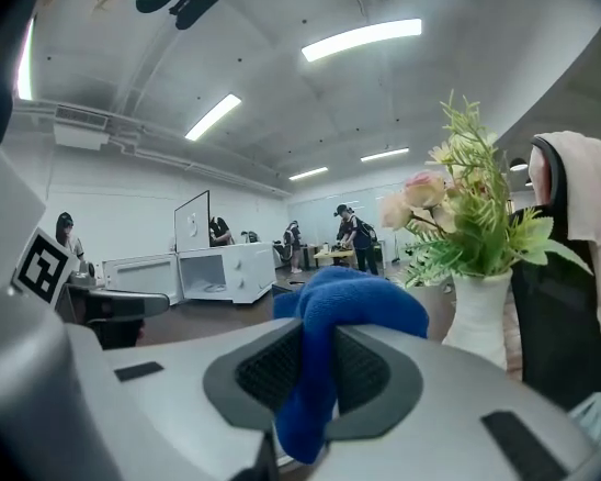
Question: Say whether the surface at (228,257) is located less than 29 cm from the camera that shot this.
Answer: no

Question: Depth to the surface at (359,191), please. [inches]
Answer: 205.9

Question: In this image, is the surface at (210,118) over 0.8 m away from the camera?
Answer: yes

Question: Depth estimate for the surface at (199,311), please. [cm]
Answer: 63.2

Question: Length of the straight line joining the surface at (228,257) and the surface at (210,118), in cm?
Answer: 248.5

